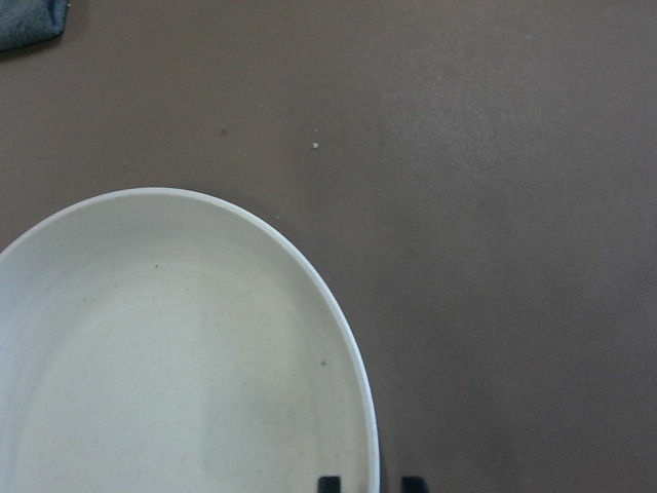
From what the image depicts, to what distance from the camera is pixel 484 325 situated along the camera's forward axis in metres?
0.168

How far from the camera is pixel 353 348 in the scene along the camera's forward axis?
15.7 cm

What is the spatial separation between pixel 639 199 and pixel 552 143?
3.6cm

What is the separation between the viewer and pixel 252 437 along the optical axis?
177mm

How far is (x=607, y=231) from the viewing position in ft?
0.542

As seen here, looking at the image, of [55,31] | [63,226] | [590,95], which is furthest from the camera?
[55,31]

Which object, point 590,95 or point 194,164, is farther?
point 194,164

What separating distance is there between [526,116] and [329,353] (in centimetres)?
11.8

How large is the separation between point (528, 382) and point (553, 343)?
1.6cm

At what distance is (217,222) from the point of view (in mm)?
190

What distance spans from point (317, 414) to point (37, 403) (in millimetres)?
130

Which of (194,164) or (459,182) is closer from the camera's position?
(459,182)

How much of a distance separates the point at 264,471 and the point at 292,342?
0.047 metres

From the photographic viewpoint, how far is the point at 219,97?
229mm

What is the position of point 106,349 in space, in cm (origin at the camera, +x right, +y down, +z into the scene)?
(-9.7, 4.5, 20.5)

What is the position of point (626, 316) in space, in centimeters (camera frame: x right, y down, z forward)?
(9.8, 2.4, 15.6)

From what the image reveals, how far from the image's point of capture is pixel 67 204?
23.7 cm

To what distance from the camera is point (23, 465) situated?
0.662 feet

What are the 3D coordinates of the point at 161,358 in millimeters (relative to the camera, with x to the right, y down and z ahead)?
(-70, 47, 196)

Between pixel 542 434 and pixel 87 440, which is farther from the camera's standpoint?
pixel 87 440

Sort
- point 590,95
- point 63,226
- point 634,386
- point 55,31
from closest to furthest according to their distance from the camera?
1. point 634,386
2. point 590,95
3. point 63,226
4. point 55,31

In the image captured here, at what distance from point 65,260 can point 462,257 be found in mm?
170

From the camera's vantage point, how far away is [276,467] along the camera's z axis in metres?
0.171
